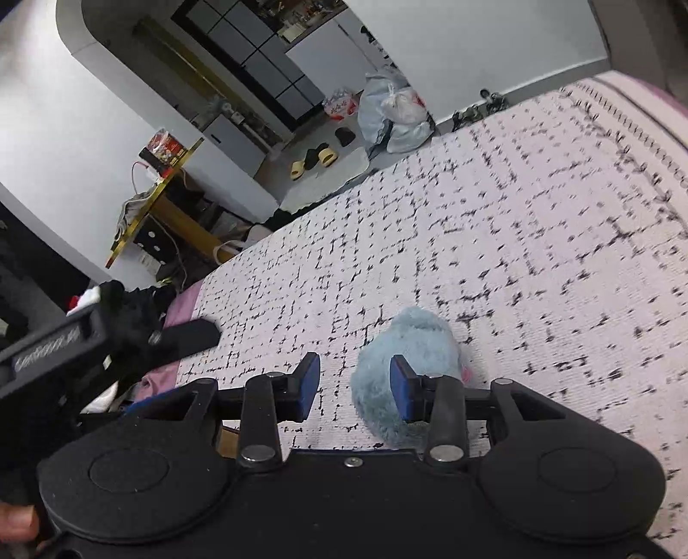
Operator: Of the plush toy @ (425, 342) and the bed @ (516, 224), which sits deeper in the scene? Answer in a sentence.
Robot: Between the plush toy @ (425, 342) and the bed @ (516, 224), the greater distance from the camera belongs to the bed.
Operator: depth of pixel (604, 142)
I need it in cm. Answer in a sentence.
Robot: The depth of pixel (604, 142) is 22 cm.
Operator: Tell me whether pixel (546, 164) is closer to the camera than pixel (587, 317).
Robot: no
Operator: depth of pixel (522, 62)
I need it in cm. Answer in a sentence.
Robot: From the lens, pixel (522, 62) is about 93 cm away.
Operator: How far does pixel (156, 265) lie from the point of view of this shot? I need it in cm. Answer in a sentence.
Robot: The camera depth at pixel (156, 265) is 152 cm.
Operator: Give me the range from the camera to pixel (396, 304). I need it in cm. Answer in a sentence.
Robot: Measured from the camera, pixel (396, 304) is 30 cm away.
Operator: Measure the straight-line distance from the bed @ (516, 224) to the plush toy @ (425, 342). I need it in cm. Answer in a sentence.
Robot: From the bed @ (516, 224) to the plush toy @ (425, 342) it is 15 cm.
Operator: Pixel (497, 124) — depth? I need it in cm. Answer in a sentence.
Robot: The camera sees pixel (497, 124) at a depth of 34 cm.
